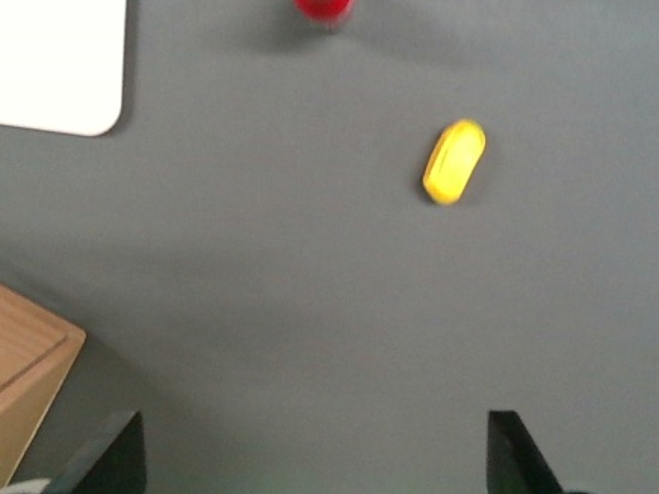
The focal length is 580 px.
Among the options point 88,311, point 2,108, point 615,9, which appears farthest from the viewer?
point 88,311

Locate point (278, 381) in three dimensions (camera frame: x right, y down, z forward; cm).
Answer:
(-5.6, 14.9, 65.6)

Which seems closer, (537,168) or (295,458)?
(537,168)

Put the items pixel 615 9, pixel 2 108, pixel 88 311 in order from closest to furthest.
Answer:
pixel 615 9
pixel 2 108
pixel 88 311

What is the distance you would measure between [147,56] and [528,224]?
1.379 feet

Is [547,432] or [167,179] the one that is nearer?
[167,179]

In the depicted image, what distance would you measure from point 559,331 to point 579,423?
0.382ft

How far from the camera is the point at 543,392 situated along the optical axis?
25.48 inches

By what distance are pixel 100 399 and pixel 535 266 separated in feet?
1.65

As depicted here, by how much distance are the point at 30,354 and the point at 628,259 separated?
60.9 centimetres

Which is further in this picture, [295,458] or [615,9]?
[295,458]

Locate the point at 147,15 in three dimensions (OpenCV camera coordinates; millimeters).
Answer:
(-177, -225, 561)

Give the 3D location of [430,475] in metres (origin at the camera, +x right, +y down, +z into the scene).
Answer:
(0.117, 0.264, 0.680)

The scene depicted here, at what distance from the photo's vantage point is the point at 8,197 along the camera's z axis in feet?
2.01

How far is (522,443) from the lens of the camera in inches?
4.62

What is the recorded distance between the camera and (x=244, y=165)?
0.59 metres

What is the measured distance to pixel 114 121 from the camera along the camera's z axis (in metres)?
0.59

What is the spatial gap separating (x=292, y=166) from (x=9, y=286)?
13.23 inches

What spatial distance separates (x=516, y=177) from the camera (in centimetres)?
58.6

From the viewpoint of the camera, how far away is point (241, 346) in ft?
2.12

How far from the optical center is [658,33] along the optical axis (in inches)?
21.42

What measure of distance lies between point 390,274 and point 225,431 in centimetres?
26.3

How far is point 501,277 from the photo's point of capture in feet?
2.02
